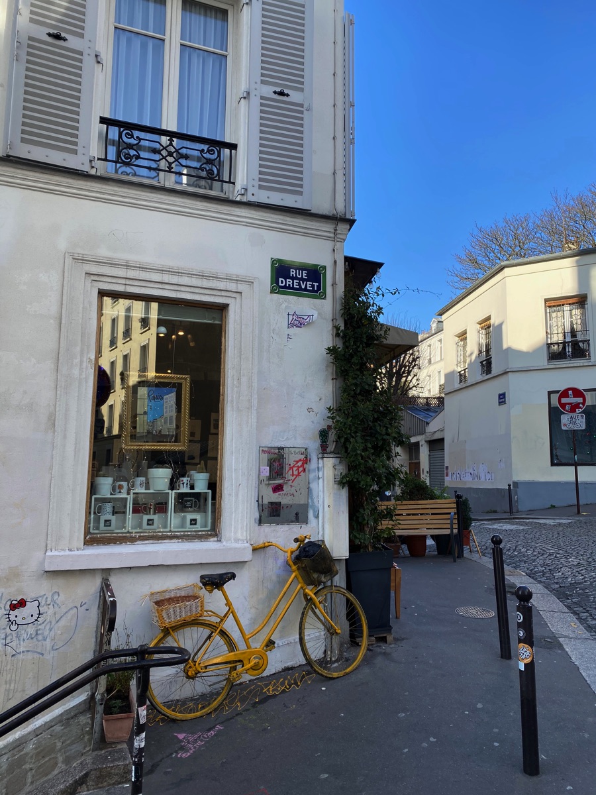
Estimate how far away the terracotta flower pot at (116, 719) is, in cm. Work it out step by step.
Endpoints: (115, 694), (115, 743)
True size ≈ 31.9 cm
Apparent size = 743 - 694 = 49 px
Focal length ≈ 570 px
Distance = focal length · true size / apparent size = 570 · 31.9 / 49 = 371.1 cm
